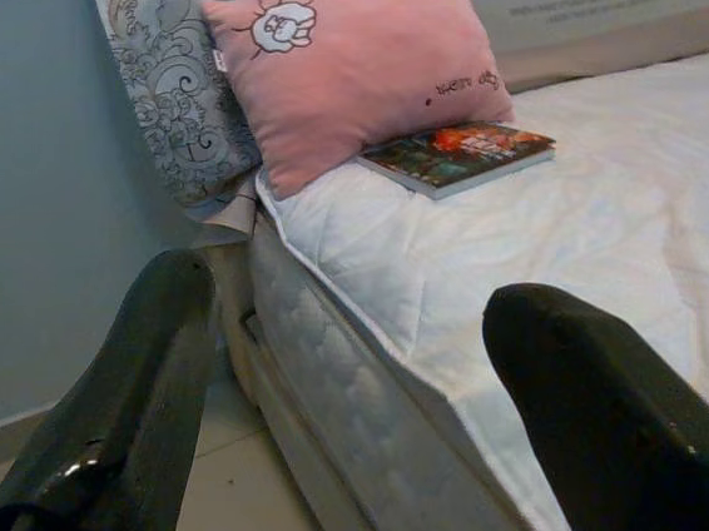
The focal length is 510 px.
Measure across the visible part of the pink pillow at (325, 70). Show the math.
True size ~ 34.3 cm
Endpoints: (240, 100), (477, 17)
Size in pixels = sqrt((477 - 240)**2 + (100 - 17)**2) = 251 px
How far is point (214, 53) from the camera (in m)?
0.649
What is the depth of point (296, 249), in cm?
59.2
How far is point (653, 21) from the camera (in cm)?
91.2
